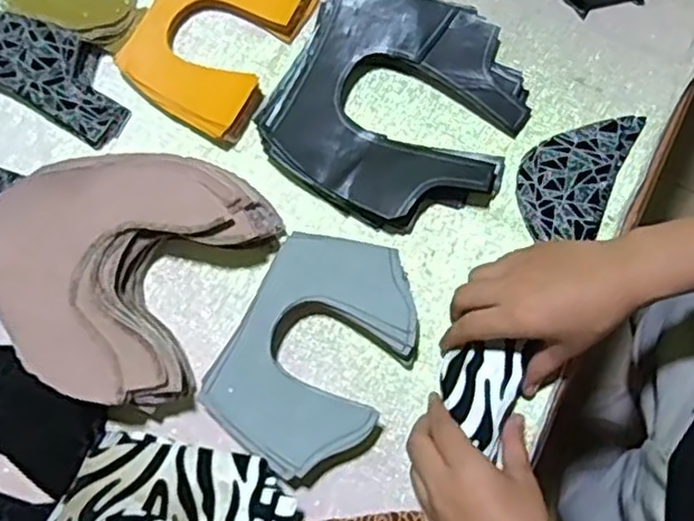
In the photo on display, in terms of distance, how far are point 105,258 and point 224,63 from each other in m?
0.193

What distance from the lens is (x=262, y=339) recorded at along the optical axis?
514 millimetres

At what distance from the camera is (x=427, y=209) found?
538 mm

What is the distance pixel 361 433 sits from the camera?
0.496 metres

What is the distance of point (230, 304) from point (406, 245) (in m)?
0.142

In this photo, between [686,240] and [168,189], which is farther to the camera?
[168,189]

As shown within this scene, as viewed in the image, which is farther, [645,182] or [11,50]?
[11,50]

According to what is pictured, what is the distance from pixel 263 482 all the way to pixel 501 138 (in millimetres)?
301

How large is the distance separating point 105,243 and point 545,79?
36.2 centimetres

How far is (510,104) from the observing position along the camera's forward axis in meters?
0.532

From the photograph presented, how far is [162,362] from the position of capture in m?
0.506

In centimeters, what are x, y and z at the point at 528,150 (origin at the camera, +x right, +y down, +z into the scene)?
(14.6, -8.9, 53.4)

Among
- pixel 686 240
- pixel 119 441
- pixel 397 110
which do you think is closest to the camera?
pixel 686 240

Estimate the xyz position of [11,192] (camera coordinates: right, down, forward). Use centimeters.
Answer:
(-23.6, -5.3, 52.8)

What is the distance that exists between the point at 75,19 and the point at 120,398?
341 millimetres

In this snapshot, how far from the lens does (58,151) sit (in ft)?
1.987

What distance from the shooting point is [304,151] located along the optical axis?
0.535m

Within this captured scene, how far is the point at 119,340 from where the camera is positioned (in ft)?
1.679

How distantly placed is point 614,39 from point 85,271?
0.447m

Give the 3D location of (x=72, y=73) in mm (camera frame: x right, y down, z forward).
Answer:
(-225, -159, 590)

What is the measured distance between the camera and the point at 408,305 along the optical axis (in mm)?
500

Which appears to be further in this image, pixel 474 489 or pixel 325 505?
pixel 325 505

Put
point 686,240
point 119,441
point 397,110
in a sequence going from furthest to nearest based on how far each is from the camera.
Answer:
point 397,110
point 119,441
point 686,240
